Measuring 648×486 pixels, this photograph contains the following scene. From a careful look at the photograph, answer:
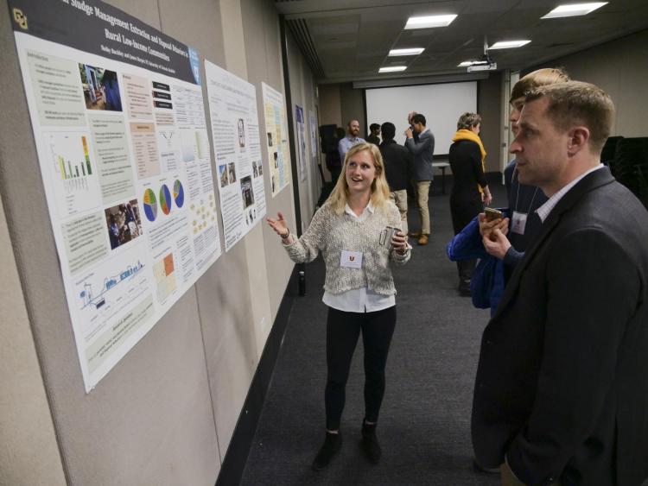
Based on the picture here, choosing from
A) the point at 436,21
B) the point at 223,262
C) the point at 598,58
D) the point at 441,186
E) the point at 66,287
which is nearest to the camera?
the point at 66,287

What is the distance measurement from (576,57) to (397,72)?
3597 mm

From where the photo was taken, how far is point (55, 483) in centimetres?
73

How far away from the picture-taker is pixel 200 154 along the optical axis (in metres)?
1.49

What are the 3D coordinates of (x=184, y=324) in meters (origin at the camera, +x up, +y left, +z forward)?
(-0.25, 0.44, 1.32)

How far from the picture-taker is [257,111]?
2613mm

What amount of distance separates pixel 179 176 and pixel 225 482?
3.88ft

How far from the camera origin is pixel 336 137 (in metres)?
8.21

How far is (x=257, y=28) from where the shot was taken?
2.91 meters

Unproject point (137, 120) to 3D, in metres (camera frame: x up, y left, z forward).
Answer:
(0.31, 0.46, 1.05)

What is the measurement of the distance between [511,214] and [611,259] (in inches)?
32.3

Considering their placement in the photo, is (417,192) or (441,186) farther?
(441,186)

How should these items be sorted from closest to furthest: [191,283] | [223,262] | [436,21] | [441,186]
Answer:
[191,283] < [223,262] < [436,21] < [441,186]

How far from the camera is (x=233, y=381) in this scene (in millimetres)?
1831

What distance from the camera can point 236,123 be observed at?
2012 mm

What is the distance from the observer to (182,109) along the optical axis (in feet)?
4.44

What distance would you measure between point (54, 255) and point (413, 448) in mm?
1758

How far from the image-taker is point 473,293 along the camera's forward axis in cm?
166

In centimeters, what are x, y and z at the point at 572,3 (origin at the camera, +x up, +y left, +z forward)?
(278, -288, 488)

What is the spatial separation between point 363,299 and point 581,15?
5900 mm

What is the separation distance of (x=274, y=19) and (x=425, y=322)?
294cm

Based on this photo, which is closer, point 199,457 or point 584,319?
point 584,319

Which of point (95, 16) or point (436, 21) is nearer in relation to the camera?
point (95, 16)
